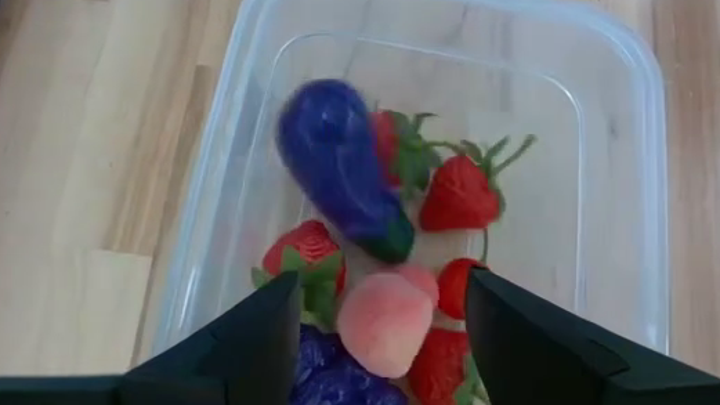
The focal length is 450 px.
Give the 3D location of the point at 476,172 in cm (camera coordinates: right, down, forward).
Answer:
(4.4, -1.2, 17.4)

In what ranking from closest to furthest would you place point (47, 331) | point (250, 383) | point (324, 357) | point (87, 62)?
1. point (250, 383)
2. point (324, 357)
3. point (47, 331)
4. point (87, 62)

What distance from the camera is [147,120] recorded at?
19.3 centimetres

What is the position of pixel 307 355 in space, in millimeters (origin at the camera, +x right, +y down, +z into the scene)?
(-17, 50, 145)

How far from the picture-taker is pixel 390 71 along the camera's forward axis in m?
0.213

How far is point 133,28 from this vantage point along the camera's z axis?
20.3 centimetres

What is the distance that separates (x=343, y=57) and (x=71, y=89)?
12.3 centimetres

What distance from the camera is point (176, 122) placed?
19.5 centimetres

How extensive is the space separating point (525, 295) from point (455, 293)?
82 millimetres

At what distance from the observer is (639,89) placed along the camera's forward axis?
12.8 cm

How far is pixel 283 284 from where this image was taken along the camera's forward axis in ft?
0.316

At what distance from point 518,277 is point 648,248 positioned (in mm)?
78

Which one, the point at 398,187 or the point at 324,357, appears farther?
the point at 398,187

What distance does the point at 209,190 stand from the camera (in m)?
0.105

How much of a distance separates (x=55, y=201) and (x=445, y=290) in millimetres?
164

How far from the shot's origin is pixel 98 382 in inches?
1.35

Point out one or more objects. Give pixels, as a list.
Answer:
- clear tupperware (639,69)

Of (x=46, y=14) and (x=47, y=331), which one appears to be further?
(x=46, y=14)
